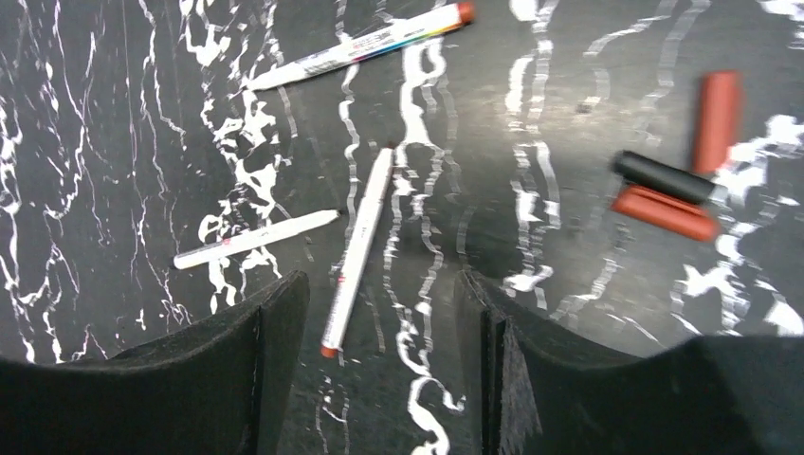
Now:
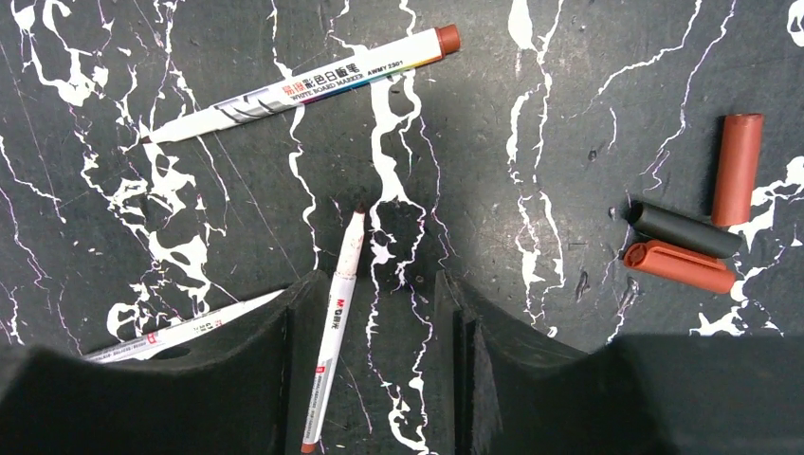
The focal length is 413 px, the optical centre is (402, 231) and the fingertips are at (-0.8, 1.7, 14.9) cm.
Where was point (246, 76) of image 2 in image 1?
[318, 43]
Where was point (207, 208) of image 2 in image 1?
[280, 142]
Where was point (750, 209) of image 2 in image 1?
[732, 161]
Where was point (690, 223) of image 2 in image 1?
[669, 169]
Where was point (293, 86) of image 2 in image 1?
[348, 47]
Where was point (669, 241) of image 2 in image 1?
[650, 185]
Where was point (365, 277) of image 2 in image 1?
[387, 205]
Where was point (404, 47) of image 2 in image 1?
[431, 17]
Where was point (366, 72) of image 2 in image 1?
[401, 36]
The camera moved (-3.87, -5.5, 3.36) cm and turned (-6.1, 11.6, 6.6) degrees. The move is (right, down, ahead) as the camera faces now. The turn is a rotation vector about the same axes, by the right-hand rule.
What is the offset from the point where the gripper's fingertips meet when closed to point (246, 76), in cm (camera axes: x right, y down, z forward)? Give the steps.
In image 1: (318, 43)
Lens distortion: small
With the camera's turn undone = (318, 43) rotated by (6.1, -11.6, -6.6) degrees = (191, -12)
Parallax in y = -12 − 76 = -88 px
Pixels from centre = -12 − 231 = -243 px
Depth = (focal length × move down − pixels from centre × move ahead) ÷ parallax = (413 × (-5.5) − (-243) × 3.36) ÷ (-88) = (-2271.5 − (-816.48)) ÷ (-88) = -1455.02 ÷ (-88) = 16.5 cm
Right of the camera = (x − centre x) × depth ÷ focal length = (246 − 402) × 16.5 ÷ 413 = -6.2 cm
Down from the camera = (y − centre y) × depth ÷ focal length = (76 − 231) × 16.5 ÷ 413 = -6.2 cm
From the fingertips = (right, down, depth) − fingertips = (-6.2, -6.2, 16.5) − (-0.8, 1.7, 14.9) = (-5.4, -7.9, 1.6) cm
Between the fingers? no
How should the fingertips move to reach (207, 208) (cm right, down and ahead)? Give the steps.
In image 1: (280, 142)
Lens distortion: small
With the camera's turn undone = (280, 142) rotated by (6.1, -11.6, -6.6) degrees = (163, 106)
Parallax in y = 106 − 208 = -102 px
Pixels from centre = 106 − 231 = -125 px
Depth = (focal length × move down − pixels from centre × move ahead) ÷ parallax = (413 × (-5.5) − (-125) × 3.36) ÷ (-102) = (-2271.5 − (-420)) ÷ (-102) = -1851.5 ÷ (-102) = 18.2 cm
Right of the camera = (x − centre x) × depth ÷ focal length = (207 − 402) × 18.2 ÷ 413 = -8.6 cm
Down from the camera = (y − centre y) × depth ÷ focal length = (208 − 231) × 18.2 ÷ 413 = -1.0 cm
From the fingertips = (right, down, depth) − fingertips = (-8.6, -1.0, 18.2) − (-0.8, 1.7, 14.9) = (-7.8, -2.7, 3.3) cm
Between the fingers? no
